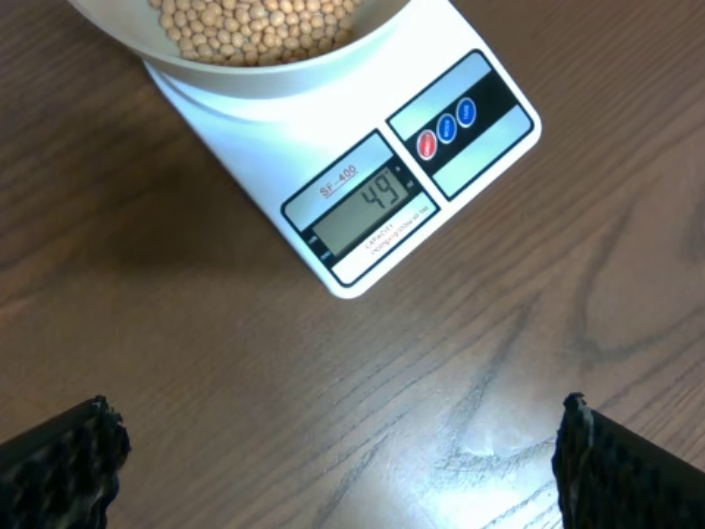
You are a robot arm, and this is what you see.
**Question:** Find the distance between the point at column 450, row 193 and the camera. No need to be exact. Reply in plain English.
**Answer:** From the lens, the point at column 450, row 193 is about 260mm away.

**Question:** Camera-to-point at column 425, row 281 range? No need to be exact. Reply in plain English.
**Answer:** The depth at the point at column 425, row 281 is 269mm.

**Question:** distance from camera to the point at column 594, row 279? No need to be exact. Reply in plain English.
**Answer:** Measured from the camera, the point at column 594, row 279 is 278mm away.

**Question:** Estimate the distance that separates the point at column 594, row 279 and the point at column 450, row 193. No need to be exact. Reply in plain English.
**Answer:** The actual distance between the point at column 594, row 279 and the point at column 450, row 193 is close to 101mm.

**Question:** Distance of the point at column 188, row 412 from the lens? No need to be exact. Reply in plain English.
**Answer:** The estimated depth of the point at column 188, row 412 from the camera is 251mm.

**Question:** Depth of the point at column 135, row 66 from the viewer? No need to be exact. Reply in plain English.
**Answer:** The point at column 135, row 66 sits 266mm from the camera.

